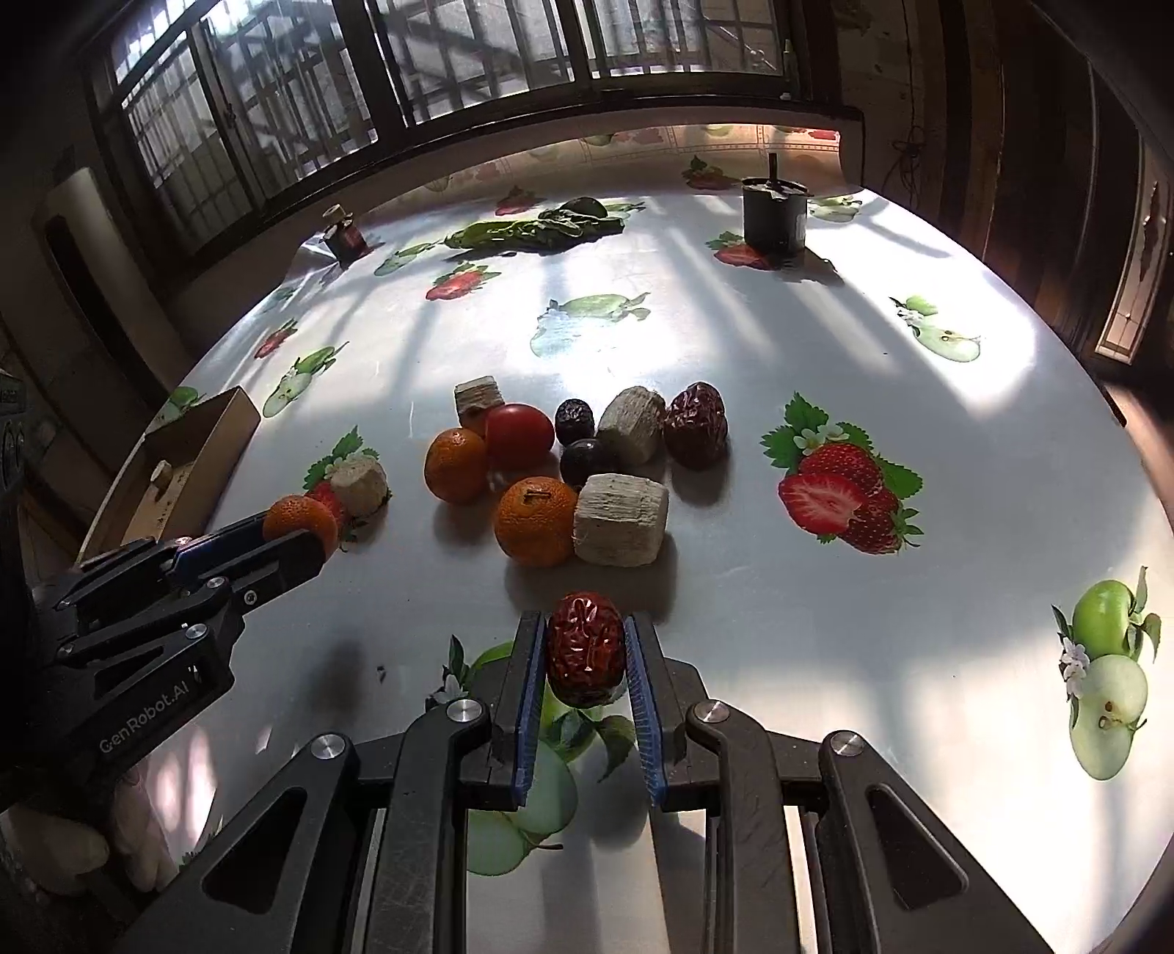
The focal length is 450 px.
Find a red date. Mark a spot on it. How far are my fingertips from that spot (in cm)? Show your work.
Where the fingertips would meet: at (583, 630), depth ≈ 12.9 cm
Red date: at (585, 648), depth ≈ 11.1 cm
Ahead = object depth - fingertip depth = 11.1 - 12.9 = -1.8 cm
Right of the fingertips ≈ 0.0 cm
Down from the fingertips ≈ -0.1 cm
Straight-line distance = sqrt(ahead^2 + right^2 + down^2) = sqrt((-1.8)^2 + 0.0^2 + (-0.1)^2) = 1.8 cm
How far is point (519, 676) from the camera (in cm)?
9.0
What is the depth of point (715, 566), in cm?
16.5
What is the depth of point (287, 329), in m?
0.44
